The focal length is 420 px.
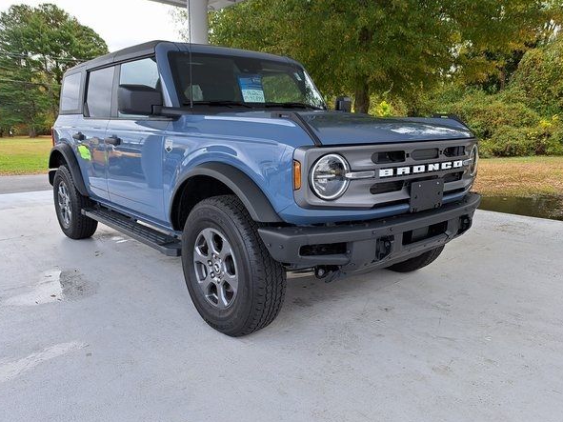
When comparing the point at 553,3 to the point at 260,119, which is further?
the point at 553,3

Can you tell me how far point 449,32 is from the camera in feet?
20.9

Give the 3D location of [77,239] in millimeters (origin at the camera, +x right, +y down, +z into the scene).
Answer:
(-2286, 321, 4716)

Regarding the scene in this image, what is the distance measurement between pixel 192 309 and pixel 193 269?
15.0 inches

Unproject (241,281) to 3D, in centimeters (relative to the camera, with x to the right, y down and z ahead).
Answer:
(-22, 39, 235)

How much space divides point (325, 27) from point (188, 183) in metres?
4.45

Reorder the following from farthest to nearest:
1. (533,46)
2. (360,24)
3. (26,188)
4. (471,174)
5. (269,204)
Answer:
1. (533,46)
2. (26,188)
3. (360,24)
4. (471,174)
5. (269,204)

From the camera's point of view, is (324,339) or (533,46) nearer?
(324,339)

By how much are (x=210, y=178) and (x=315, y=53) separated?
4861 millimetres

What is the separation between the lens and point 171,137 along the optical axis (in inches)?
112

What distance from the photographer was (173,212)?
116 inches

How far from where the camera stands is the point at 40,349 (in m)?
2.42

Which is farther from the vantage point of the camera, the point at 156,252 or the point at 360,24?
the point at 360,24

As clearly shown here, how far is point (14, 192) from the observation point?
877 cm

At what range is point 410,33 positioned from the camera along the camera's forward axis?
19.8 feet

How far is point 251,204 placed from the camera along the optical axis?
7.26ft

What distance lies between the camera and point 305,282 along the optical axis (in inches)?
135

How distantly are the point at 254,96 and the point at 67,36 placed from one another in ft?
139

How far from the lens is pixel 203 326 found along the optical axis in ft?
8.85

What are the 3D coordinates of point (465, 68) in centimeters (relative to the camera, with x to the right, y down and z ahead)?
(322, -250, 742)

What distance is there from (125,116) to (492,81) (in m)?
19.3

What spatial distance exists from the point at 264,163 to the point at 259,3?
661 cm

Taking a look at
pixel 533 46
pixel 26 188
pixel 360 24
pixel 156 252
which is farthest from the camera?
pixel 533 46
